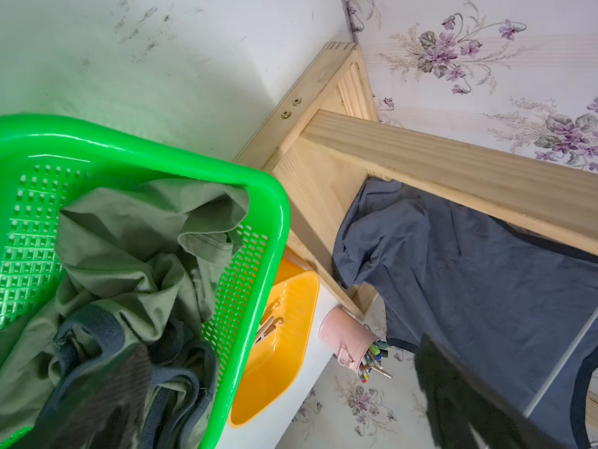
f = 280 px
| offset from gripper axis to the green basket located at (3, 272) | left 0.23 meters, down 0.06 meters |
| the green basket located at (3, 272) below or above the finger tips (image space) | above |
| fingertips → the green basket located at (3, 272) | 0.26 meters |
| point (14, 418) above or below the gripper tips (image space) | below |
